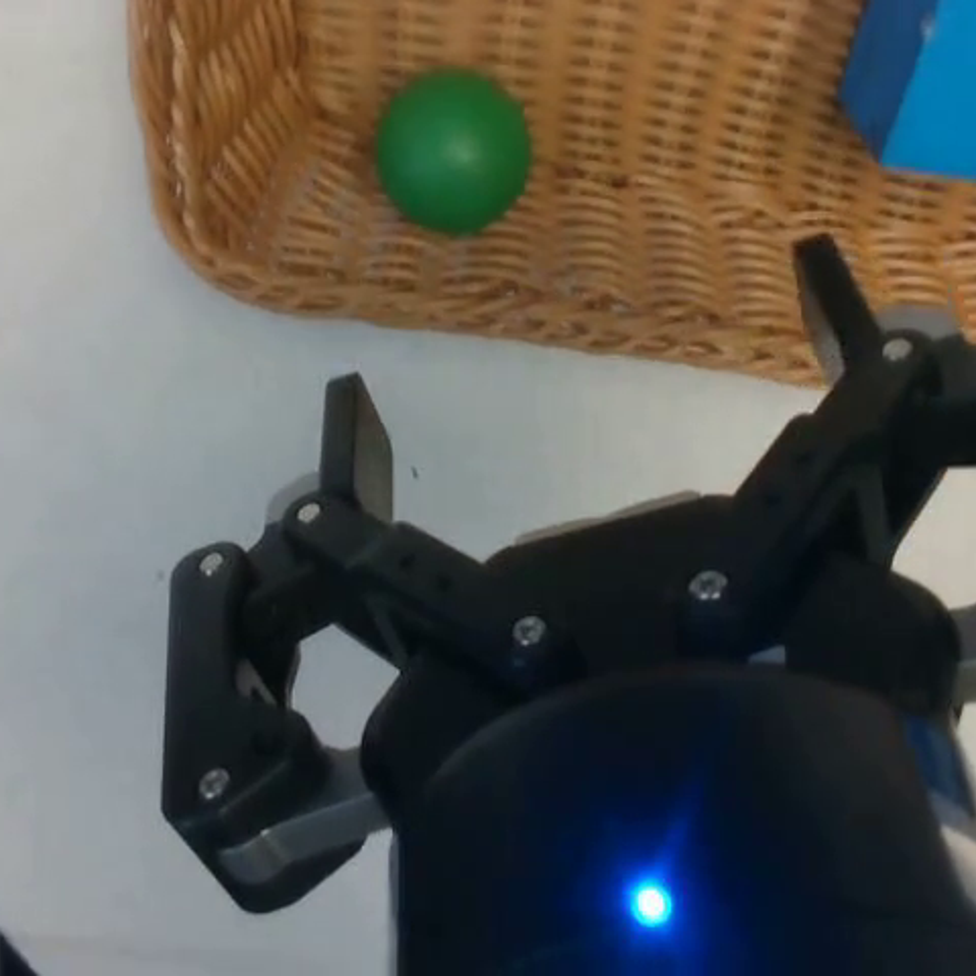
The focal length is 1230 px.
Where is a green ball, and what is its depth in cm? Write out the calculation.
Location: (452, 133)
Endpoints: (397, 95), (509, 207)
Apparent span = √((509 - 397)² + (207 - 95)²) = 158 px
Physical span ≈ 4.3 cm
Distance = focal length × physical span / apparent span = 1230 × 4.3 / 158 = 33.5 cm
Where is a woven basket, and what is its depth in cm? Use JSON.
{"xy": [696, 143], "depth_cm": 35.8}
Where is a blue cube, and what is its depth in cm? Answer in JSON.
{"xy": [958, 86], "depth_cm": 29.1}
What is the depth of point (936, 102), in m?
0.29
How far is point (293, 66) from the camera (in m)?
0.35
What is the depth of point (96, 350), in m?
0.42
